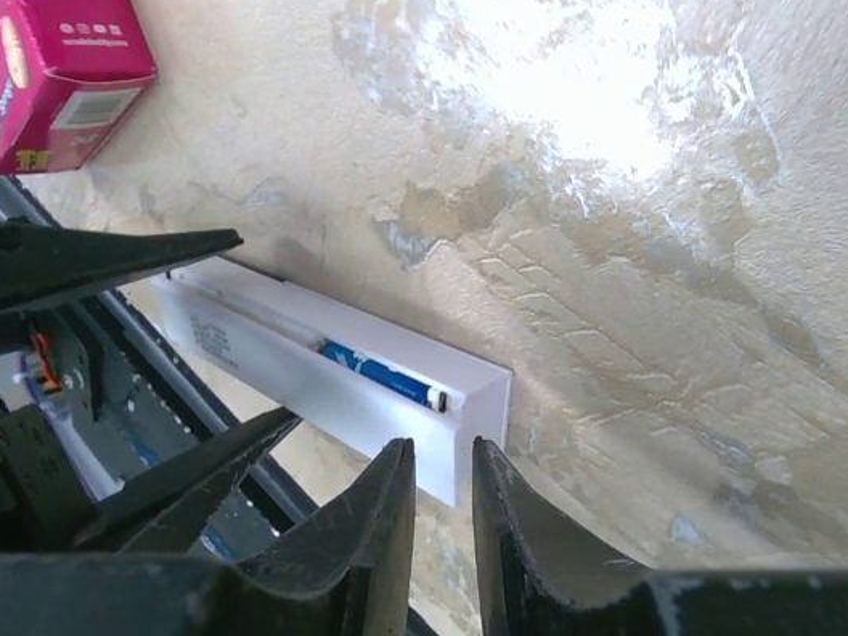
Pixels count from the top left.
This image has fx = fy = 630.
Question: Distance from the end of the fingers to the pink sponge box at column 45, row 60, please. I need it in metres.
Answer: Around 0.197 metres to the pink sponge box.

